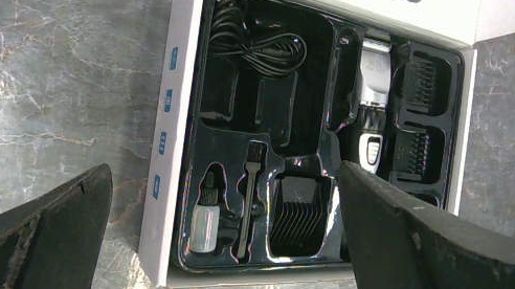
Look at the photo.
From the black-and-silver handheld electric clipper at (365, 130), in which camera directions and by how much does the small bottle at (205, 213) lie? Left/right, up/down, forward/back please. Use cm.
left by 12.7cm, then down by 5.4cm, then back by 6.0cm

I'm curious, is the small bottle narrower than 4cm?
yep

